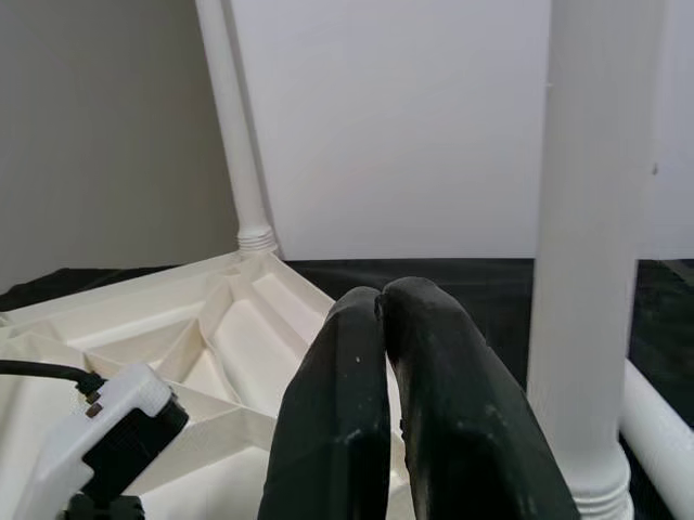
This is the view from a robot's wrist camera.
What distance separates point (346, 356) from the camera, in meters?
Approx. 0.068 meters
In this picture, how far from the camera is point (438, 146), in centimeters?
Approx. 53.1 centimeters
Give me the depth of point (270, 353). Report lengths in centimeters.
Approx. 43.0 centimeters
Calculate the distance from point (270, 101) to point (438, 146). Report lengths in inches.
Approx. 8.7 inches
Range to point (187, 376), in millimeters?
Approx. 407 millimeters
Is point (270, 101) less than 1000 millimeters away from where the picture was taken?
Yes
